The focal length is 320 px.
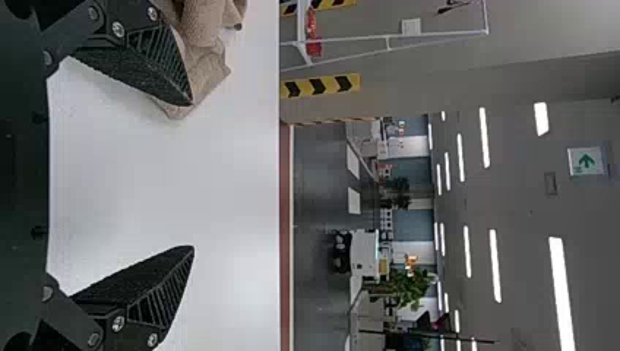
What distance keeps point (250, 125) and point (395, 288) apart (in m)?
8.56

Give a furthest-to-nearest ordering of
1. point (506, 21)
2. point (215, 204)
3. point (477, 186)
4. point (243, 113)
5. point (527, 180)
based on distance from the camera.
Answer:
point (477, 186), point (527, 180), point (506, 21), point (243, 113), point (215, 204)

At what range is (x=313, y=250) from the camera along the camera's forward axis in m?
3.97

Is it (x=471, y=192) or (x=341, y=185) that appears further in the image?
(x=471, y=192)

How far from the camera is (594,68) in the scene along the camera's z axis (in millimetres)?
1992

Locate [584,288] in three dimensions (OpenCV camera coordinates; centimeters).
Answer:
(253.4, 107.9, 296.2)

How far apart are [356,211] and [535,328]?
4383 millimetres

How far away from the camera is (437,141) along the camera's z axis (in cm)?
1158.1

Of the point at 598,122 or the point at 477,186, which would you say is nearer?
the point at 598,122

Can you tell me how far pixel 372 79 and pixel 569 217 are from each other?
262.0 cm

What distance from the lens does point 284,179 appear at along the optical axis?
9.886ft

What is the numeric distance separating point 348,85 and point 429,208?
11.66 m

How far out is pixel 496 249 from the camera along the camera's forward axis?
18.289 ft

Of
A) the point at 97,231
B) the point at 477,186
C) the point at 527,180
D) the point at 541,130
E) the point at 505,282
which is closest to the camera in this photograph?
the point at 97,231

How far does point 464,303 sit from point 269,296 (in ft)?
31.51

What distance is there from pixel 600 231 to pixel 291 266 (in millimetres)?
2725

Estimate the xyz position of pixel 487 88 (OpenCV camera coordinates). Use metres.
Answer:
(1.252, -0.621, 2.285)

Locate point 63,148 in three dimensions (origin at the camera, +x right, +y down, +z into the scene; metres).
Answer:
(-0.192, -0.020, 0.241)

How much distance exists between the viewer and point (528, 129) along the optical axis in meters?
4.04

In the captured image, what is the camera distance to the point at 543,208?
3722mm

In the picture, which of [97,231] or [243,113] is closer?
[97,231]

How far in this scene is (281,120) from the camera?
299.5cm

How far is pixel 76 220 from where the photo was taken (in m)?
0.24
